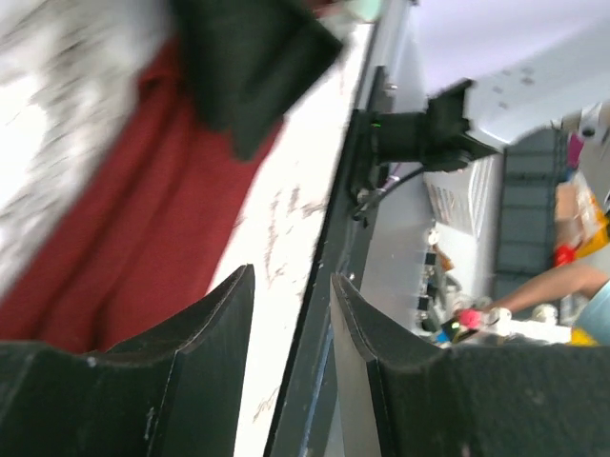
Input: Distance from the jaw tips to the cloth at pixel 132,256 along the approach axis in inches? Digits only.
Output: 0.8
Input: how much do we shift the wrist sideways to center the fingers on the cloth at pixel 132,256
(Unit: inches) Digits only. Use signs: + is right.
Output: -2.9
